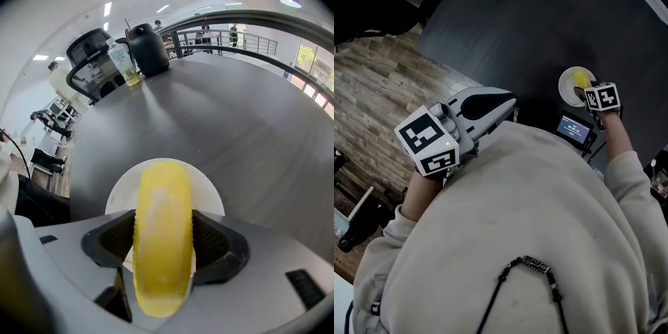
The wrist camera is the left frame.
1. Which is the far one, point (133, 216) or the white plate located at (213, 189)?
The white plate located at (213, 189).
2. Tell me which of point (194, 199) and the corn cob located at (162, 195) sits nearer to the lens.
The corn cob located at (162, 195).
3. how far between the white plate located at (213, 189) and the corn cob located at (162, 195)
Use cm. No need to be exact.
Around 6 centimetres.
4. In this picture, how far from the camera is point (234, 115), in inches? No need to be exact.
Around 6 inches.
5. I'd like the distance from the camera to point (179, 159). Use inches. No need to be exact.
Around 6 inches.
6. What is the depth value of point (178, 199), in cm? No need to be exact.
Around 8 centimetres.
